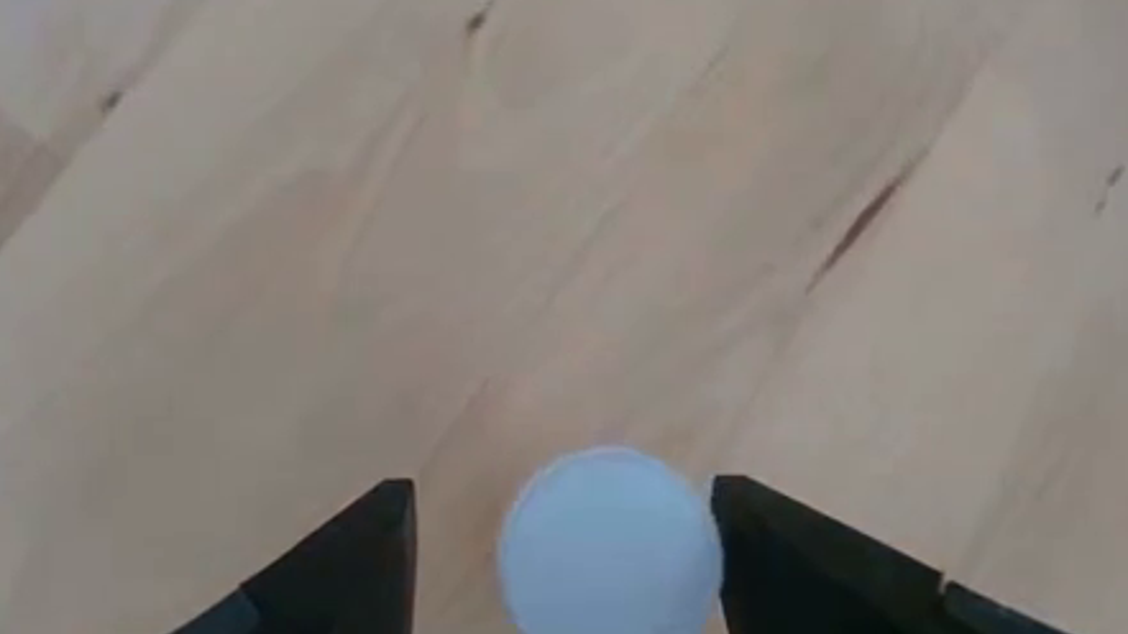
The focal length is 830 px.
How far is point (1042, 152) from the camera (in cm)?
16.8
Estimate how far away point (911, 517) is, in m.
0.156
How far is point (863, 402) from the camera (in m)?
0.159
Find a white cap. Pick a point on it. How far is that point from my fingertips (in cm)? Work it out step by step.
Where the fingertips would meet: pixel (576, 518), depth ~ 10.9 cm
White cap: pixel (612, 550), depth ~ 9.6 cm
Ahead = object depth - fingertip depth = 9.6 - 10.9 = -1.3 cm
Right of the fingertips ~ 0.3 cm
Down from the fingertips ~ 0.2 cm
Straight-line distance = sqrt(ahead**2 + right**2 + down**2) = sqrt((-1.3)**2 + 0.3**2 + 0.2**2) = 1.3 cm
